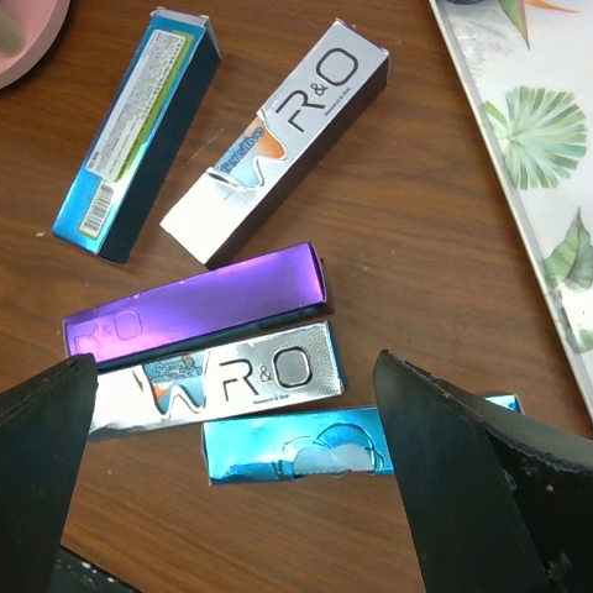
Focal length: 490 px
**Question:** Can u tell how long the glossy purple toothpaste carton @ (243, 297) is
Tell me briefly.
**Answer:** 18.7 cm end to end.

**Question:** The glossy purple toothpaste carton @ (243, 297) — how wide is it in reality? Tell me briefly.
**Answer:** It's about 4.8 cm across.

**Question:** Which has the larger distance to the camera, the glossy blue carton @ (276, 447) or the teal carton @ (127, 161)? Tell me briefly.
**Answer:** The more distant is the teal carton.

**Question:** What's the distance between the teal carton @ (127, 161) and the glossy blue carton @ (276, 447)? Tell me briefly.
**Answer:** About 22.8 cm.

